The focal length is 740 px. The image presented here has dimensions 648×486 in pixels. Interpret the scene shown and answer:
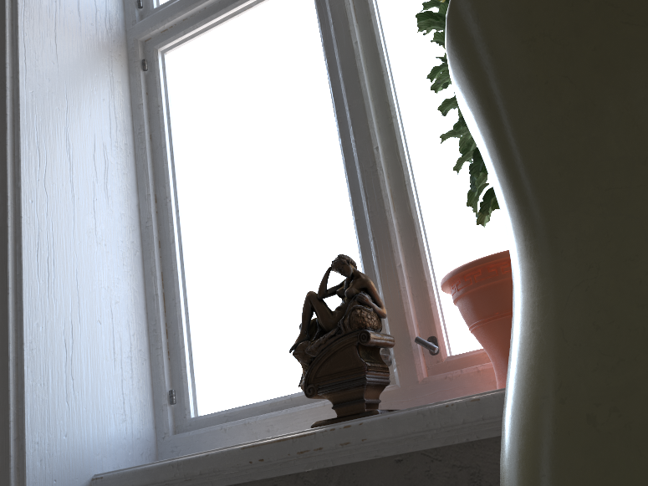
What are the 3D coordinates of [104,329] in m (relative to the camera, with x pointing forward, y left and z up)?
(1.75, 0.51, -0.20)

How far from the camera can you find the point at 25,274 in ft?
5.25

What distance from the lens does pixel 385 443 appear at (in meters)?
1.29

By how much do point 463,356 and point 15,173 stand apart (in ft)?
3.49

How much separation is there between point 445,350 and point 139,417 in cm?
76

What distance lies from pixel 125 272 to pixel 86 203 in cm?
19

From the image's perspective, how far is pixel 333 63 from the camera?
5.80 ft

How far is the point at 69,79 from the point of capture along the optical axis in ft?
6.19

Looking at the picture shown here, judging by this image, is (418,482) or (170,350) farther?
(170,350)

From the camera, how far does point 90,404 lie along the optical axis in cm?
165

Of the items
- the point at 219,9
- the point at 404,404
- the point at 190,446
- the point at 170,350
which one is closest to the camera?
the point at 404,404

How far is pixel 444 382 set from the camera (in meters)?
1.45

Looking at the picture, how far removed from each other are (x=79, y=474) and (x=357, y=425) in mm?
656

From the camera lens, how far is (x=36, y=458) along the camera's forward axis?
150cm

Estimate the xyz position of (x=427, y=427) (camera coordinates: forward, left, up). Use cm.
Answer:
(123, -17, -30)

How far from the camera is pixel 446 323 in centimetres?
154

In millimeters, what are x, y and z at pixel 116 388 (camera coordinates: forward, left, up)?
(1730, 478, -335)

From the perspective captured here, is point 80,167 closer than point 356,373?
No

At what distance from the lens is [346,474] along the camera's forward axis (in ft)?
4.44

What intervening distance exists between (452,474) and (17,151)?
1.17 meters

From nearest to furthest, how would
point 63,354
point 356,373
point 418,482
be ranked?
1. point 418,482
2. point 356,373
3. point 63,354

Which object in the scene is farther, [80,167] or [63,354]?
[80,167]

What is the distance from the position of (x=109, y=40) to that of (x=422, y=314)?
1.20 m
